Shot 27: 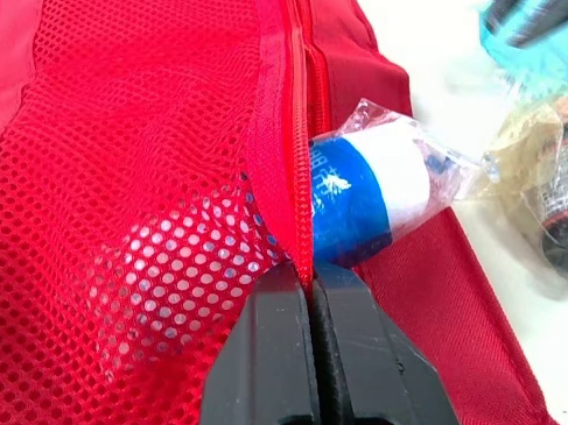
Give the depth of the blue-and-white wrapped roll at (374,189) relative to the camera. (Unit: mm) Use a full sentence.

From where the picture was taken, the blue-and-white wrapped roll at (374,189) is about 109 millimeters away.

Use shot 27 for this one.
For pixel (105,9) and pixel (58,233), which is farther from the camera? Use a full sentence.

Between pixel (105,9) and pixel (58,233), the more distant from the lens is pixel (105,9).

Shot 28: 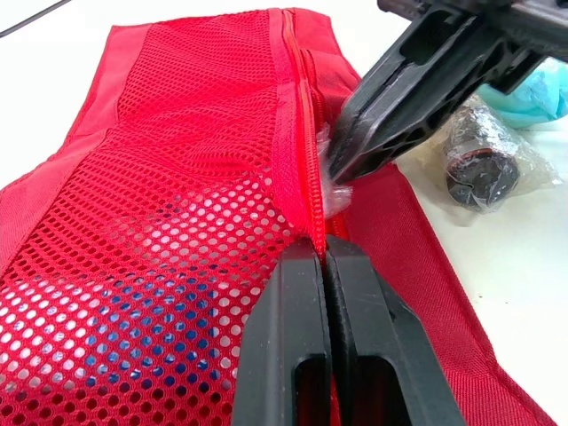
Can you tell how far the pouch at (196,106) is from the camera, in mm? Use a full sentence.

Looking through the camera, the pouch at (196,106) is about 180 millimeters away.

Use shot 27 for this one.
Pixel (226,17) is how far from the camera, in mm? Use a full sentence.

Pixel (226,17) appears at a camera distance of 164 millimeters.

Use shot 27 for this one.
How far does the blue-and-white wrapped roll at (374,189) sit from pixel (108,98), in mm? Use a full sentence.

From pixel (108,98) to the blue-and-white wrapped roll at (374,189) it is 93 millimeters.

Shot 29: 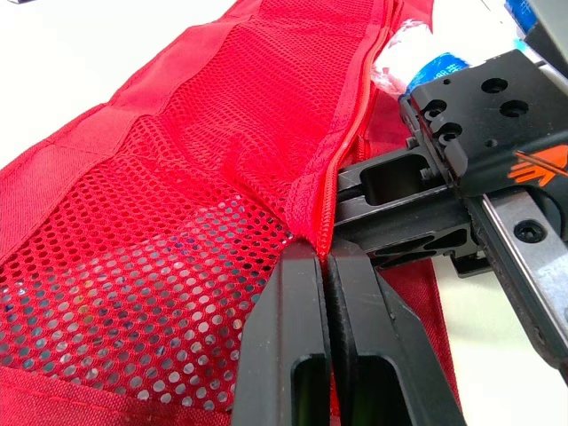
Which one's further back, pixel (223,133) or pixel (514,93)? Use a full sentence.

Of the two, pixel (223,133) and pixel (514,93), the farther is pixel (223,133).

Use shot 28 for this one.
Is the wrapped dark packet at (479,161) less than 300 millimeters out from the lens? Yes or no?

Yes.

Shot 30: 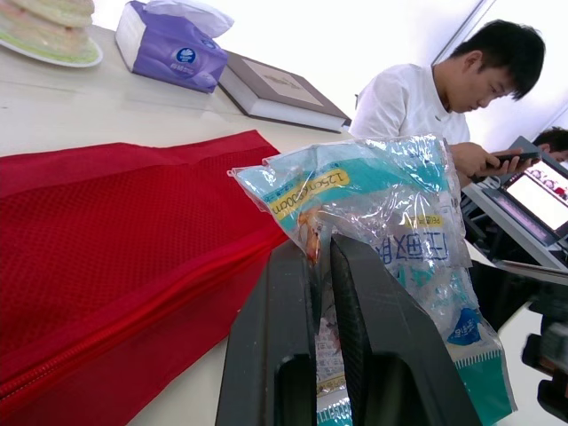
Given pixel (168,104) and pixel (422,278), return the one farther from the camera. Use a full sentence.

Of pixel (168,104) and pixel (422,278), the one farther from the camera is pixel (168,104).

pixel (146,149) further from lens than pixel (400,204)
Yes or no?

Yes.

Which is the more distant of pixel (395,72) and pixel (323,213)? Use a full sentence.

Between pixel (395,72) and pixel (323,213), the more distant from the lens is pixel (395,72).

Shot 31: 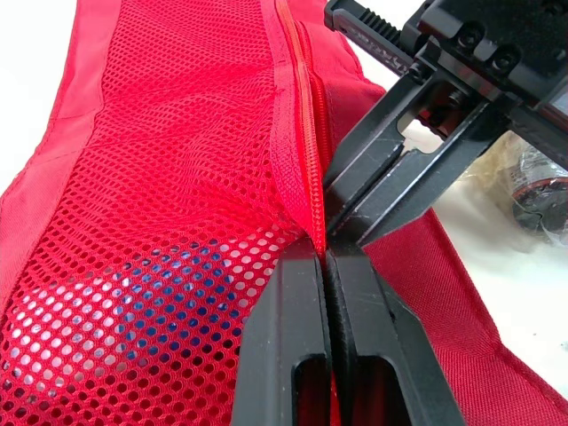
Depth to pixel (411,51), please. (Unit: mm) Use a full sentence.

Along the camera's viewing axis, pixel (411,51) is 114 millimeters out.

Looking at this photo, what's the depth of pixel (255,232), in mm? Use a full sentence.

The picture puts pixel (255,232) at a depth of 108 millimeters.

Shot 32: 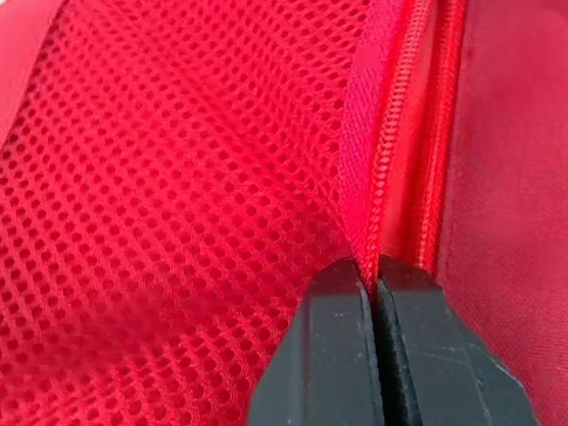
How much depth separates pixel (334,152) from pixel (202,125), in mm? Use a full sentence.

Pixel (202,125) sits deeper in the scene than pixel (334,152), by 21 millimeters.

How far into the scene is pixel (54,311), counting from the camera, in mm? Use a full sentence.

The range from the camera to pixel (54,311) is 120 millimeters.

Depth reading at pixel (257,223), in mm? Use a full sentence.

The picture puts pixel (257,223) at a depth of 114 millimeters.

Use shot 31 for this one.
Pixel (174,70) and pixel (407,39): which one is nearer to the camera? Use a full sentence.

Comparing pixel (174,70) and pixel (407,39), the smaller distance from the camera belongs to pixel (407,39).

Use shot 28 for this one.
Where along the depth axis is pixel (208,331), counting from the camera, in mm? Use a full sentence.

The depth of pixel (208,331) is 99 millimeters.

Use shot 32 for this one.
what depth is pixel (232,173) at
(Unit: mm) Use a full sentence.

Pixel (232,173) is at a depth of 122 millimeters.

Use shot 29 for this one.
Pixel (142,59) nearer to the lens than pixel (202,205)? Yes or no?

No.

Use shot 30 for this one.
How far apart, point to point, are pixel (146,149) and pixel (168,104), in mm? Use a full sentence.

The vector from pixel (146,149) to pixel (168,104) has a length of 128 millimeters.

